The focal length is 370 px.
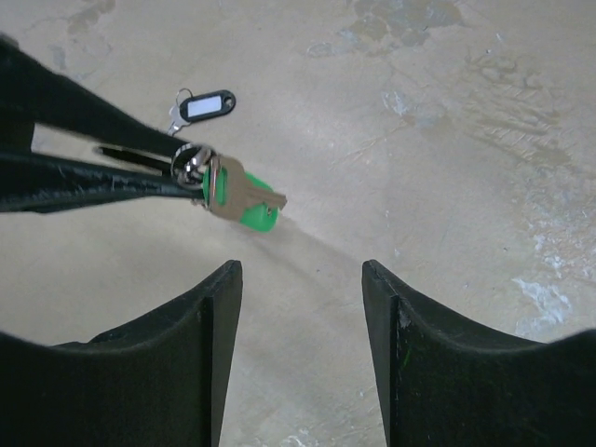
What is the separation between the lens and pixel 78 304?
0.291 m

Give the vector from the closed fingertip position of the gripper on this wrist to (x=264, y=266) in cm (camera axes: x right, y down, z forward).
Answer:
(-2.7, 1.1, 10.9)

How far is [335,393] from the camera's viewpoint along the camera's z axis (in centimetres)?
22.7

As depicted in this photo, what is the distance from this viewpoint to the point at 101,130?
112 mm

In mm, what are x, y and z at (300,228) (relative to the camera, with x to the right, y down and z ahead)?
(-3, 0, 258)

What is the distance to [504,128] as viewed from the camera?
0.782 feet

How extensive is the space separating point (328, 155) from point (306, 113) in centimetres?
4.0

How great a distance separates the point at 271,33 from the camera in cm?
30.5

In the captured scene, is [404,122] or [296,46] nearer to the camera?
[404,122]

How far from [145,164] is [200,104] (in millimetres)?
192

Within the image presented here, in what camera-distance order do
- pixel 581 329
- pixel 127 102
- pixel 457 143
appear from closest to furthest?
1. pixel 581 329
2. pixel 457 143
3. pixel 127 102

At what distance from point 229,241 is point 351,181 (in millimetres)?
99

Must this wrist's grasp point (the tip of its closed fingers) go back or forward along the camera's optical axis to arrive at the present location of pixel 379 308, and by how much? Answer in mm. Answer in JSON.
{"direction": "back", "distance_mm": 34}

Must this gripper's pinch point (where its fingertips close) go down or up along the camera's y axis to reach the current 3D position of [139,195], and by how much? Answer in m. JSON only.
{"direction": "up", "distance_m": 0.027}

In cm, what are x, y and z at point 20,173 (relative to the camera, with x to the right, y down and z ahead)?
(-7.8, -1.5, 9.9)

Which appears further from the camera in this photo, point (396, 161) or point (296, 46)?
point (296, 46)

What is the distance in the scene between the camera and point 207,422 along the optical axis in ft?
0.314

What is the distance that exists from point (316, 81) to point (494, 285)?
0.632 feet

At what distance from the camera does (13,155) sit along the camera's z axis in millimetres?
98

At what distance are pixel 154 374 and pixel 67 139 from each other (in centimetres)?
35.1

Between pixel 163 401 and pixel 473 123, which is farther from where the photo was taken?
pixel 473 123

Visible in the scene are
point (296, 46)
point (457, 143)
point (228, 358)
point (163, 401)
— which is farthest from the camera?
point (296, 46)

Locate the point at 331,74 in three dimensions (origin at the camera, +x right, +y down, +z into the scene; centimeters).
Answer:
(2.1, -11.9, 28.1)

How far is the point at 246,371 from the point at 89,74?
314mm

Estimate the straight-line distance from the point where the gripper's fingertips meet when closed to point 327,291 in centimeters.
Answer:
9.8

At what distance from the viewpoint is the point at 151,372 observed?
0.204 feet

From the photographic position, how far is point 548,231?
0.218m
